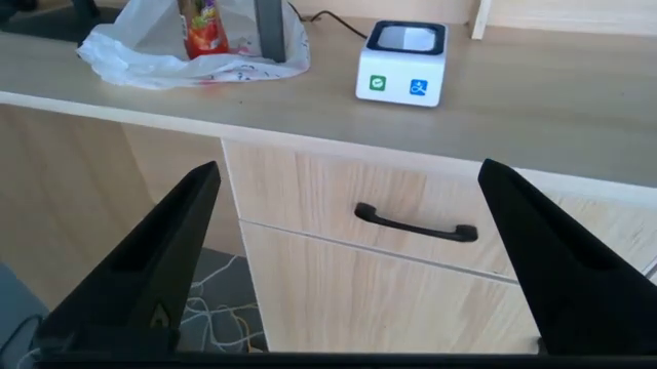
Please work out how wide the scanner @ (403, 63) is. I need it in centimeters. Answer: 8.8 cm
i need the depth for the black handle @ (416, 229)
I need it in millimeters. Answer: 356 mm
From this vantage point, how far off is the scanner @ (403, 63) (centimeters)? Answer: 35.5 cm
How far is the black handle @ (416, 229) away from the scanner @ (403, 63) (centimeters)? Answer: 17.8 cm
